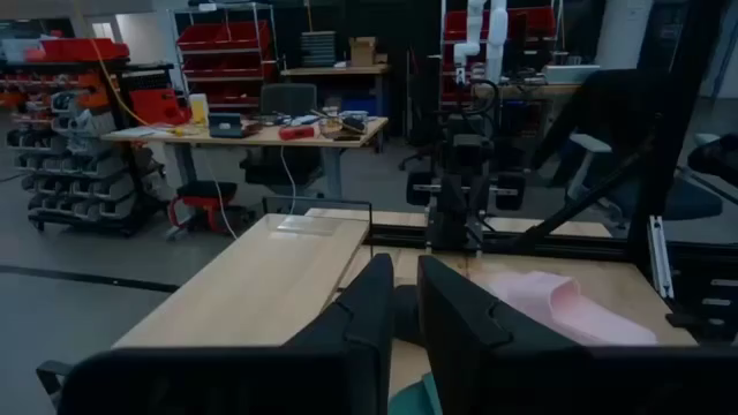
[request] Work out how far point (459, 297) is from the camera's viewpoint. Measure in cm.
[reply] 7.7
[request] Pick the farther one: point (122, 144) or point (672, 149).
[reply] point (122, 144)
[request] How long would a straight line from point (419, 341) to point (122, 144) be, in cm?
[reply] 291.7
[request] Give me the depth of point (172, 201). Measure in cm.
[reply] 274.3
